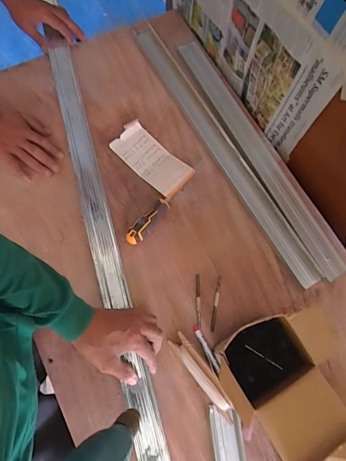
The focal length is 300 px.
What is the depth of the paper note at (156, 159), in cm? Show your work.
Edges: (121, 133), (182, 186)
True span ≈ 16.9 cm
Span in the image = √((182 - 121)² + (186 - 133)²) = 81 px
Distance from the camera = focal length × true span / span in the image = 300 × 16.9 / 81 = 62.6 cm
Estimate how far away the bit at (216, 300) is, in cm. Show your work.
Edges: (220, 276), (211, 331)
True span ≈ 10.4 cm
Span in the image = √((220 - 211)² + (331 - 276)²) = 56 px
Distance from the camera = focal length × true span / span in the image = 300 × 10.4 / 56 = 55.7 cm
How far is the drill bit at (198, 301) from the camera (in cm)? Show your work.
Edges: (197, 274), (198, 328)
True span ≈ 10.0 cm
Span in the image = √((198 - 197)² + (328 - 274)²) = 54 px
Distance from the camera = focal length × true span / span in the image = 300 × 10.0 / 54 = 55.6 cm
